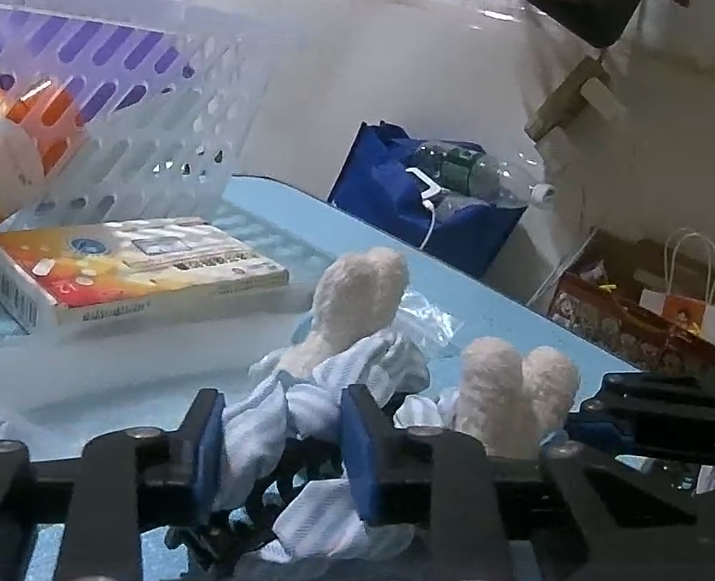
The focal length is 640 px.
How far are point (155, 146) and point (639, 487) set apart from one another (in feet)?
0.860

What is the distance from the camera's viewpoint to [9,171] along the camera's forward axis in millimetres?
230

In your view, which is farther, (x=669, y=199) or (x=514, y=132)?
(x=514, y=132)

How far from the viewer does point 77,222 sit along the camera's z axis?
272 millimetres

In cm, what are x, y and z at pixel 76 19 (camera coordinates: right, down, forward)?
(-10.6, -10.4, 21.3)

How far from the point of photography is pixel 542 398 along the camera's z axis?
18.0 centimetres

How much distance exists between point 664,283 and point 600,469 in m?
0.759

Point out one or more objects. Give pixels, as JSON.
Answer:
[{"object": "plush toy", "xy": [334, 388]}]

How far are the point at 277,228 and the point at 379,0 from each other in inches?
27.61

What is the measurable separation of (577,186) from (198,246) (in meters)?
0.657

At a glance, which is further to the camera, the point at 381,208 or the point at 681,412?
the point at 381,208

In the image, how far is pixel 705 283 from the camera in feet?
2.395

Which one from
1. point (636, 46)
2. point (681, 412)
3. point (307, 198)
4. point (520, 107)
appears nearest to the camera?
point (681, 412)

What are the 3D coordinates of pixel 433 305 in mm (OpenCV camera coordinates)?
(45, 9, 381)

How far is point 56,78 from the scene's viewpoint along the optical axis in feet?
0.731

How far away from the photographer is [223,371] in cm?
23.4

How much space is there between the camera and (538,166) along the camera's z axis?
2.815 ft

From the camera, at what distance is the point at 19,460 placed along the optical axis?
0.087 meters
